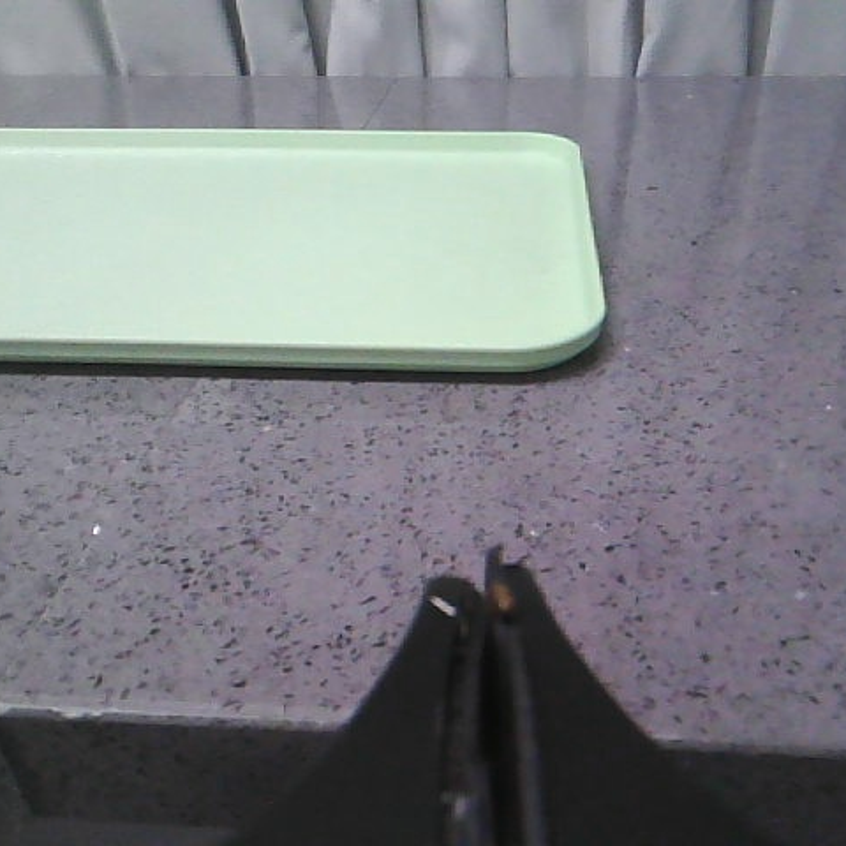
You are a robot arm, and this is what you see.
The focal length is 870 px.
What distance along the pointing axis separates the jaws from the green tray near column 422, row 251, in centimetres? Number only.
28.9
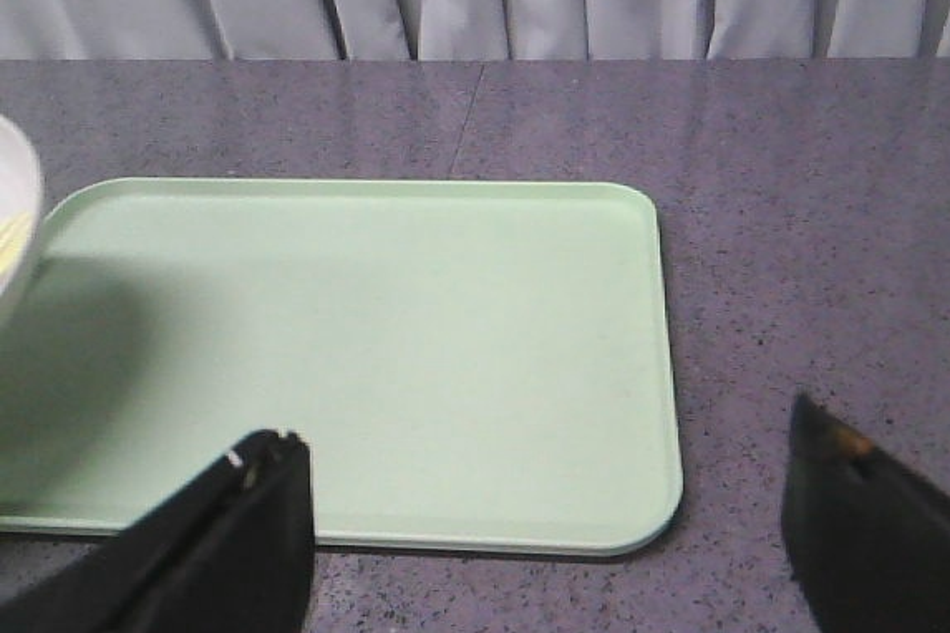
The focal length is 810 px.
What distance along the pointing axis separates the jaws from the tray near column 458, row 337, in centimetres? Number only.
28.4
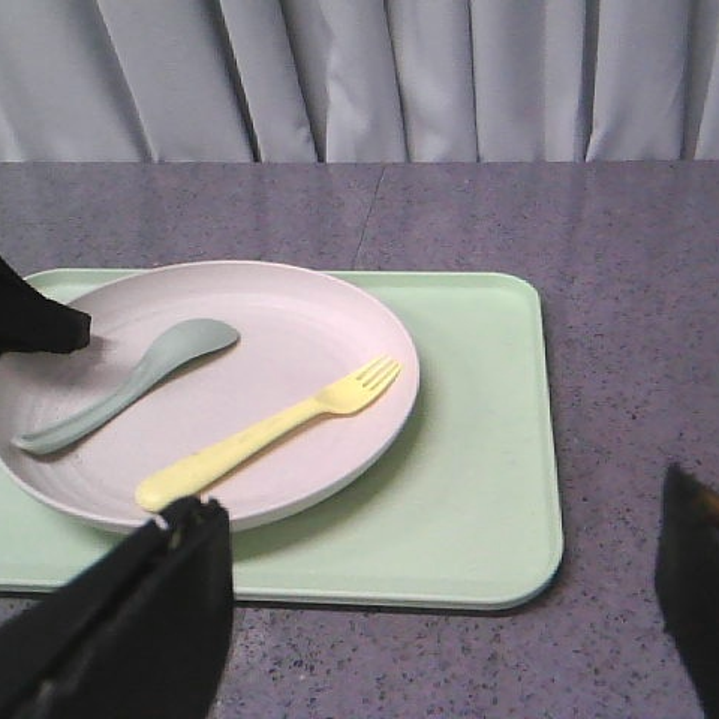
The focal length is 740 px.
What distance along the pointing axis separates the jaws from the green tray near column 453, row 520, in centimetres? Number only.
20.8
